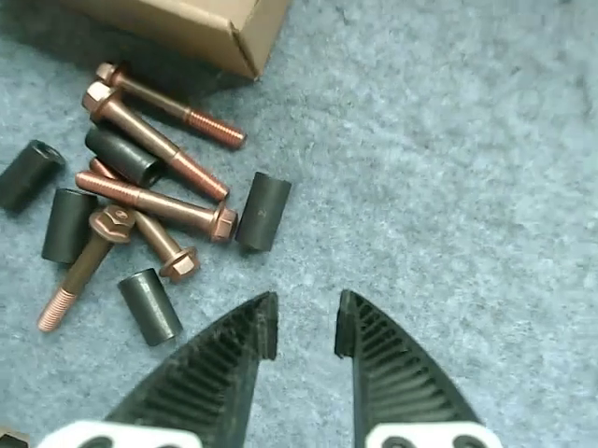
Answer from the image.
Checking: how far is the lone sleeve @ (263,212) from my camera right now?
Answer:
roughly 0.189 m
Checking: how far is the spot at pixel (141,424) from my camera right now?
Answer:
roughly 0.076 m
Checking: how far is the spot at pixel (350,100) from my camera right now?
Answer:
roughly 0.203 m
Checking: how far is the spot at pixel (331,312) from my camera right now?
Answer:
roughly 0.202 m
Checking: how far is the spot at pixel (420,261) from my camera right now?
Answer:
roughly 0.200 m
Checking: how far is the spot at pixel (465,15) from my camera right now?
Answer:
roughly 0.201 m
